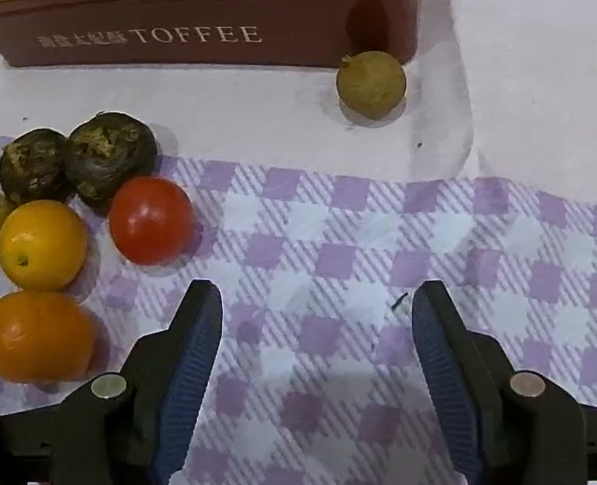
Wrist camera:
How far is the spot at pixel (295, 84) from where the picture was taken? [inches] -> Approx. 7.6 inches.
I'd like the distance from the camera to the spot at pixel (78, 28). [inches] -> Approx. 7.5 inches.
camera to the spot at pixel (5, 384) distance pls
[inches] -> Approx. 6.9 inches.
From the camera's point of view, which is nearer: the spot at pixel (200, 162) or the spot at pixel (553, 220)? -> The spot at pixel (553, 220).
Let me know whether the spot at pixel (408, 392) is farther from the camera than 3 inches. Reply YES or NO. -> YES.
